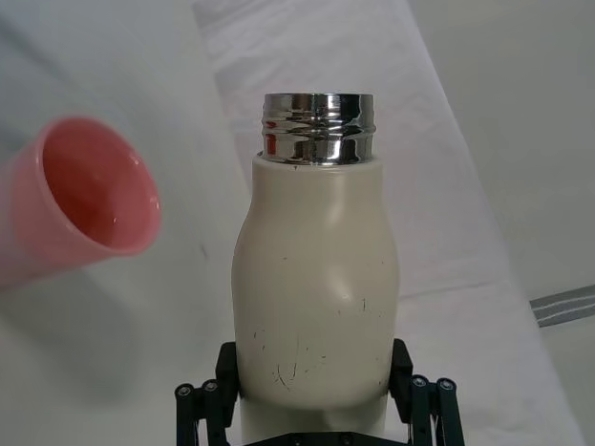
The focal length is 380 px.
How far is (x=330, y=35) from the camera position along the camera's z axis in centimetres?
59.0

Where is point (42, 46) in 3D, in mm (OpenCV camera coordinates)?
(-187, -130, 277)

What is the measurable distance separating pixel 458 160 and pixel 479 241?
0.376ft

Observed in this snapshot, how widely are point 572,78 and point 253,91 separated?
0.60 metres

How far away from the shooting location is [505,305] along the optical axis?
0.49m

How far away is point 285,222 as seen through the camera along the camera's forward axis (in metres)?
0.12

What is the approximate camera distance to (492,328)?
49.7 centimetres

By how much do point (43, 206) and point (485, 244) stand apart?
0.51 meters

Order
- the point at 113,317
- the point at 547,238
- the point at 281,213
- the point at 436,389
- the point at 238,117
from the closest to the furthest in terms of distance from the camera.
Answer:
the point at 281,213, the point at 436,389, the point at 113,317, the point at 238,117, the point at 547,238

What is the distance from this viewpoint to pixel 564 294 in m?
0.67

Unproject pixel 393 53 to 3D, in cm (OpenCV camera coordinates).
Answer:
(14.3, -25.1, 56.1)

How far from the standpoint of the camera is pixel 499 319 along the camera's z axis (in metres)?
0.49

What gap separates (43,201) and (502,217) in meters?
0.76

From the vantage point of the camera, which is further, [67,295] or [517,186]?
[517,186]

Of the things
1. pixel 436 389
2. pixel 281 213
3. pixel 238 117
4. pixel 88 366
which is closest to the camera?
pixel 281 213

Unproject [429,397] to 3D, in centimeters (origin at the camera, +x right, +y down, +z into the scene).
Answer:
(5.1, 6.7, 14.2)

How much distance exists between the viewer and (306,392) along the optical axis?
0.14 meters

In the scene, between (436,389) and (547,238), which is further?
(547,238)

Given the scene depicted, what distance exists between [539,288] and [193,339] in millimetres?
658

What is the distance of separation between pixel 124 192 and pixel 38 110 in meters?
0.12

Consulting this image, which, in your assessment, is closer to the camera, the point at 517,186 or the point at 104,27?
the point at 104,27

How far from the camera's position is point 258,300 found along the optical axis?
0.13 metres

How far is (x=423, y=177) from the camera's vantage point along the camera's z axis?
535 millimetres
